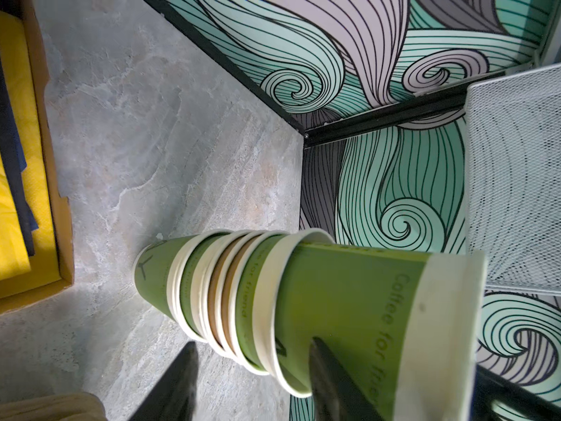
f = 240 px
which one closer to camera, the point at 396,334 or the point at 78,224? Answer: point at 396,334
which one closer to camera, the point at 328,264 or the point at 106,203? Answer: point at 328,264
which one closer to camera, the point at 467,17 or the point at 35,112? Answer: point at 35,112
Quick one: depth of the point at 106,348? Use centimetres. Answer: 21.1
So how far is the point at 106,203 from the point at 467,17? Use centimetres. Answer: 49.6
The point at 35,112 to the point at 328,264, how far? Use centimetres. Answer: 24.3
